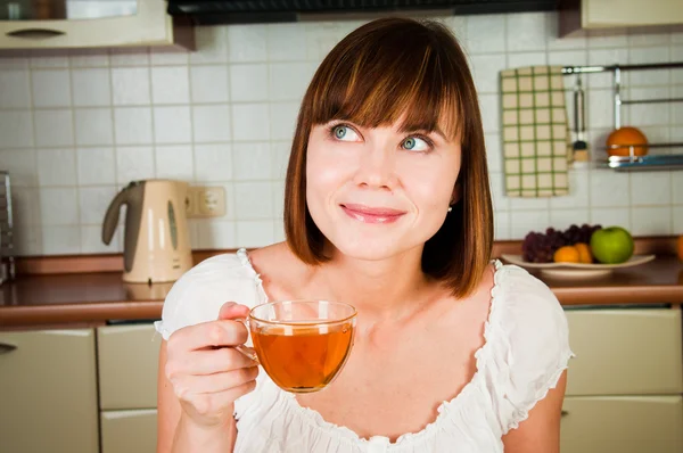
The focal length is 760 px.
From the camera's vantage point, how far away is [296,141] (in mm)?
1170

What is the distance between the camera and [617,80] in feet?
8.21

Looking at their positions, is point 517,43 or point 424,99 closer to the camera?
point 424,99

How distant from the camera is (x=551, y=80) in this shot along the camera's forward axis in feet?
8.18

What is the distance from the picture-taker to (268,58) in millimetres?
2518

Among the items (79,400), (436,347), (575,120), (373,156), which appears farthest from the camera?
(575,120)

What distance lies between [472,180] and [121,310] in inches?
42.3

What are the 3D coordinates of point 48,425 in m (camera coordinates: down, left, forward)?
(0.50, 0.74, 1.92)

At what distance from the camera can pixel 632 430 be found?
194cm

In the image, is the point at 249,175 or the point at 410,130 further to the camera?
the point at 249,175

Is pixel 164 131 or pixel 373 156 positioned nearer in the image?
pixel 373 156

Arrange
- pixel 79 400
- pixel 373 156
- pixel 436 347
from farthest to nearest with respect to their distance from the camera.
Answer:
pixel 79 400, pixel 436 347, pixel 373 156

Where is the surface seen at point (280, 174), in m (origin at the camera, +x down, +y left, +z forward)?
(-0.17, 0.21, 2.55)

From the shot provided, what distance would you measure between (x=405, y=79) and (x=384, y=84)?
34 mm

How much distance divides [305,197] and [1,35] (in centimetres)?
138

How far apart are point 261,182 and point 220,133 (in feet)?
0.70

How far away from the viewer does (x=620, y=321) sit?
75.7 inches

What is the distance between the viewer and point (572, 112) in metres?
2.52

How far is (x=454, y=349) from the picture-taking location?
1.25 metres

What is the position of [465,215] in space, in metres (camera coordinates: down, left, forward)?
(-0.02, -0.20, 1.24)

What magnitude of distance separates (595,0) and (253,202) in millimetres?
1234

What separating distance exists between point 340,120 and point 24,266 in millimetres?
1835

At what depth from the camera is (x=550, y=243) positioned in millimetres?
2234
